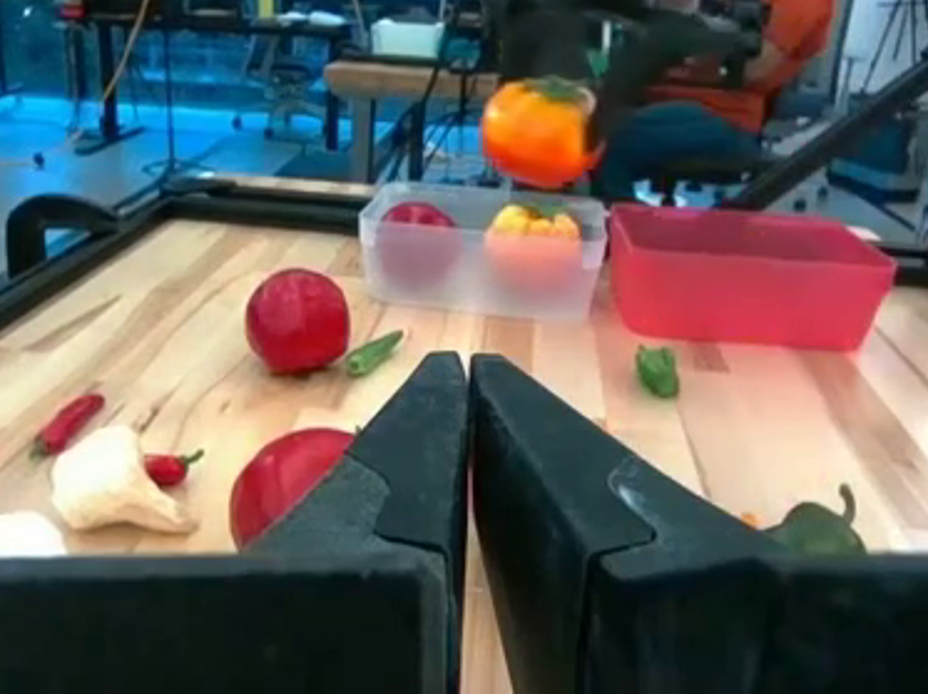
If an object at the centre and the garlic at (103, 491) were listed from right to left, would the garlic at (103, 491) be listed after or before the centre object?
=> after
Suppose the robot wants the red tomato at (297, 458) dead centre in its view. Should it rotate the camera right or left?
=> left
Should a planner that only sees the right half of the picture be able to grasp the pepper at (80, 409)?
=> no
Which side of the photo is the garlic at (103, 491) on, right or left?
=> left
